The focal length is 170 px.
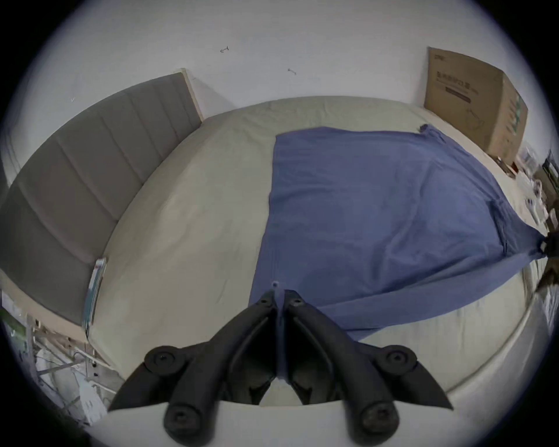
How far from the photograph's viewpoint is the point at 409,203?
20.7 centimetres

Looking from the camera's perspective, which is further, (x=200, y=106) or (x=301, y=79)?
(x=200, y=106)

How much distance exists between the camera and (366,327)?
0.129 meters

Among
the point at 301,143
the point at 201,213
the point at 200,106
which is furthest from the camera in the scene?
the point at 200,106

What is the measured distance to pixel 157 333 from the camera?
0.489 ft

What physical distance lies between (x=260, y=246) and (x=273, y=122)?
1.549 ft

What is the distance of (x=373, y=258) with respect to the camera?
0.172 m

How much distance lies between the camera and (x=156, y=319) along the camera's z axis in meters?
0.162

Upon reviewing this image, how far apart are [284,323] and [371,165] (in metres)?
0.309

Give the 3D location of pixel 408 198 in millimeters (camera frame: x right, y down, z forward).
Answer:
(209, -42, 213)

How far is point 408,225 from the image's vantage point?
18.5 centimetres

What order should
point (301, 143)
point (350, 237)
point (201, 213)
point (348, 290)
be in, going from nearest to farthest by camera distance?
1. point (348, 290)
2. point (350, 237)
3. point (201, 213)
4. point (301, 143)

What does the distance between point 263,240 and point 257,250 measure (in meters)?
0.016

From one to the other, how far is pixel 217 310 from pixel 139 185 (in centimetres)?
52.6

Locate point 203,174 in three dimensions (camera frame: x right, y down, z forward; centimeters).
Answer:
(-18.1, -11.9, 35.5)

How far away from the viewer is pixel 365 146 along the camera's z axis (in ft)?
1.050

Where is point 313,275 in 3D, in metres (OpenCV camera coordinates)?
(0.037, 0.056, 0.174)

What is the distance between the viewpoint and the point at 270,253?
20.2cm

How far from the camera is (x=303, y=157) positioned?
0.322 meters

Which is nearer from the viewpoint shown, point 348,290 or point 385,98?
point 348,290

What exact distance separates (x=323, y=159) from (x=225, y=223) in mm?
222

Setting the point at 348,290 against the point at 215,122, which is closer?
the point at 348,290

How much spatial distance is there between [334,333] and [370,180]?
0.853ft
